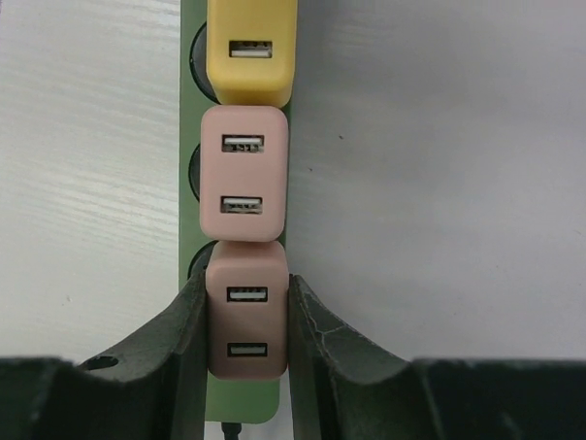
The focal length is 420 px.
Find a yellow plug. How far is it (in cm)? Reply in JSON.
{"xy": [250, 24], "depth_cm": 11.4}
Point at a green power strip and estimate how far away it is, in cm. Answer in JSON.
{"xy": [242, 402], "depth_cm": 18.1}
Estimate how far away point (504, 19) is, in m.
0.183
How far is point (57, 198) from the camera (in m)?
0.212
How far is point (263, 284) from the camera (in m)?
0.126
